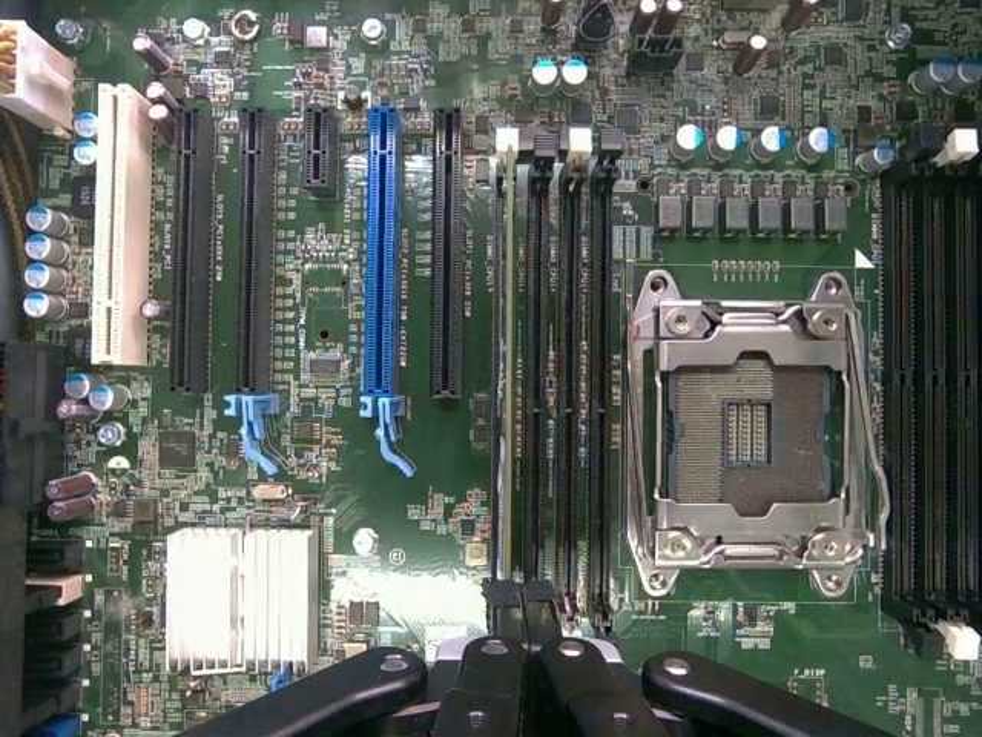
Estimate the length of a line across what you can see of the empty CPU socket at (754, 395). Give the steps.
True size ≈ 8.4 cm
Opposite edges: (754, 301), (754, 565)
Size in the image = 565 - 301 = 264 px
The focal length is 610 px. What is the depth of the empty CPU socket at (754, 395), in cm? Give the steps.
Distance = focal length * true size / size in the image = 610 * 8.4 / 264 = 19.4 cm
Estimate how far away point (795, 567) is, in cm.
19.0
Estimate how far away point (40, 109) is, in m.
0.186
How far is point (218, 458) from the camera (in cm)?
19.7
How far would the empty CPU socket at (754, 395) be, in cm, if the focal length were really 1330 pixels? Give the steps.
Distance = focal length * true size / size in the image = 1330 * 8.4 / 264 = 42.3 cm
